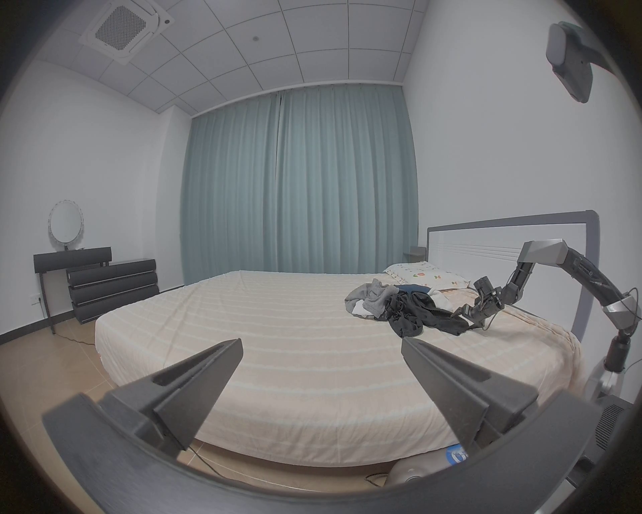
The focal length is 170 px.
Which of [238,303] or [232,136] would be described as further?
[232,136]

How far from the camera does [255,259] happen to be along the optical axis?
2.136m

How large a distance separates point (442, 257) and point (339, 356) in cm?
130.9

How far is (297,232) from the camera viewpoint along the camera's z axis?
2.039m

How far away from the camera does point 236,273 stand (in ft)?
5.390

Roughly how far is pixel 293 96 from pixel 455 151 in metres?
2.167

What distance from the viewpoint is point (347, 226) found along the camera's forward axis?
196.0 cm

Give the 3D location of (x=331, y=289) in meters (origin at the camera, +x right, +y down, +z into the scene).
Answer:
(0.072, 0.224, 1.150)

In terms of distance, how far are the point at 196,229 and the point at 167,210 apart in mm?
544

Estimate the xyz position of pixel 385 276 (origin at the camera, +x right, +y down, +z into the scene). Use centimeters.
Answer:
(57.1, 18.0, 147.5)

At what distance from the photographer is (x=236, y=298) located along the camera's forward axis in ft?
3.022

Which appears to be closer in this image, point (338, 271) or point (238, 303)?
point (238, 303)

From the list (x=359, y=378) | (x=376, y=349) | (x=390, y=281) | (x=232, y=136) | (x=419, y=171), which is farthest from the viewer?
(x=232, y=136)

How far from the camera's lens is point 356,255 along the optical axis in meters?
1.978

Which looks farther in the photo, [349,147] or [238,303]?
[349,147]

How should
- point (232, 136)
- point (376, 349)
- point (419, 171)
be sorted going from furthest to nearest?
1. point (232, 136)
2. point (419, 171)
3. point (376, 349)

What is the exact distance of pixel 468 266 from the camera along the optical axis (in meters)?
0.946

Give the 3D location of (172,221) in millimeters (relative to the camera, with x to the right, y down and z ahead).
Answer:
(-2228, -523, 2089)

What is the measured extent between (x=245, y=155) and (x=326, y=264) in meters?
1.800

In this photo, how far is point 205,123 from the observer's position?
2050 millimetres

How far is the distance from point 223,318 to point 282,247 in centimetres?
146.3

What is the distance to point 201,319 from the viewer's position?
2.082ft

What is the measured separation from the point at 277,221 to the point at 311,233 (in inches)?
17.53
